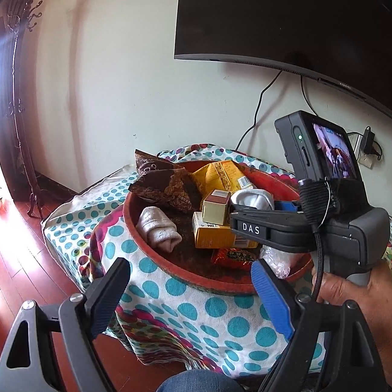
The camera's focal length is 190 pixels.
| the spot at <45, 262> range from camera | 77.2 cm |
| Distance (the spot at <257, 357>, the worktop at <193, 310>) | 10.2 cm |
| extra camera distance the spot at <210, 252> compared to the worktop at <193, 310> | 7.2 cm |
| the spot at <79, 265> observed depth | 35.5 cm |
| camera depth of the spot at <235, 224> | 16.8 cm |
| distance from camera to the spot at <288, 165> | 55.2 cm |
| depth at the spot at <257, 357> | 14.6 cm |
